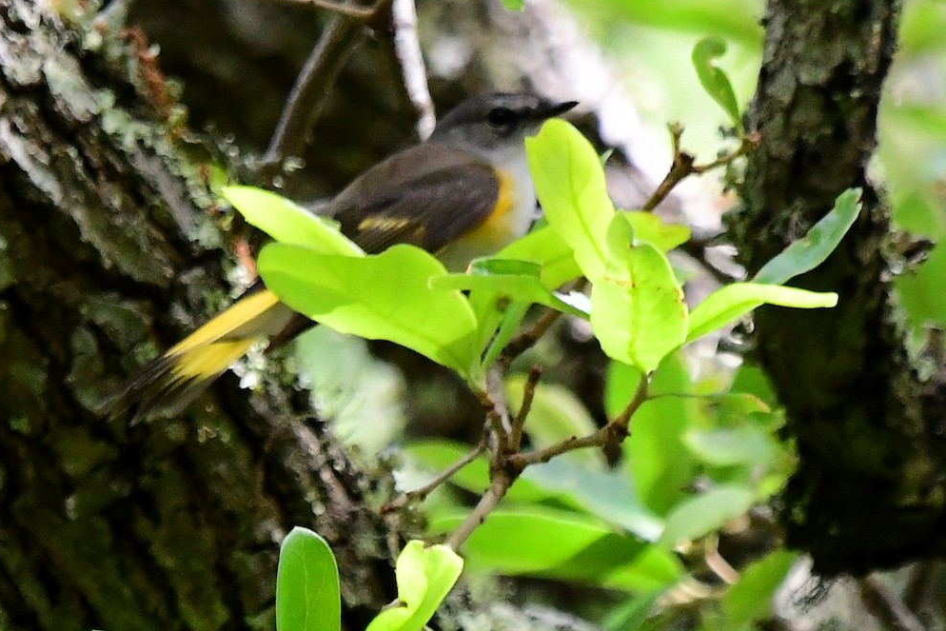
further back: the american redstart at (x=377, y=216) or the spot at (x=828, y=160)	The american redstart at (x=377, y=216)
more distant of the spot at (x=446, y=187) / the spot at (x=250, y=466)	The spot at (x=446, y=187)
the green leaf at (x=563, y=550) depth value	13.8 in
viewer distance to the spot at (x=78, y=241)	12.0 in
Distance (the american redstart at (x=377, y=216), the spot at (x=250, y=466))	3.6 in
